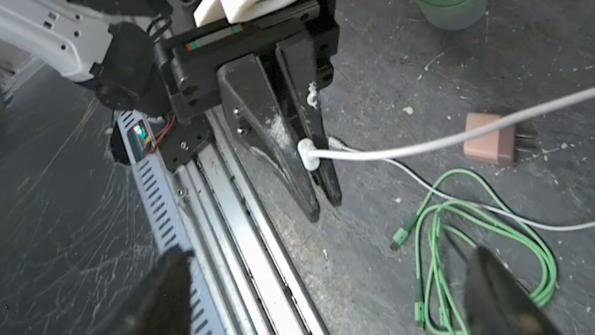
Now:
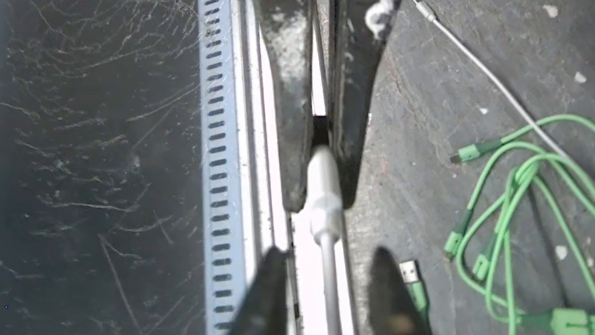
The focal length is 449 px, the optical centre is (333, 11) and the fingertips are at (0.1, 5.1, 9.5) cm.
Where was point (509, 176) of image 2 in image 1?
[431, 235]
